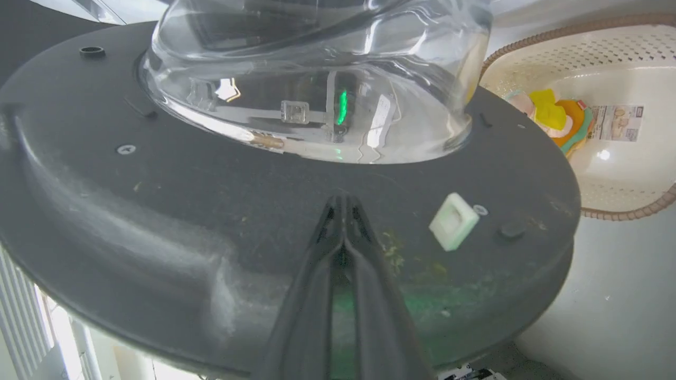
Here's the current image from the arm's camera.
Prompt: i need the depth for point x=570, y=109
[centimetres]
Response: 41.5

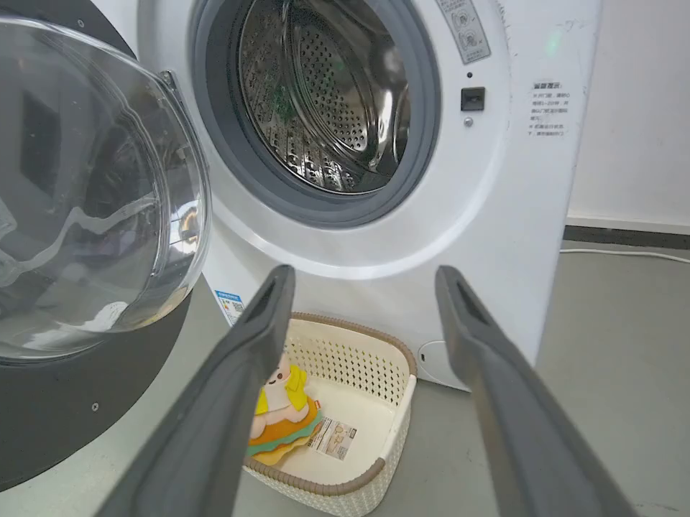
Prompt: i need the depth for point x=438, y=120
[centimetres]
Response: 36.7

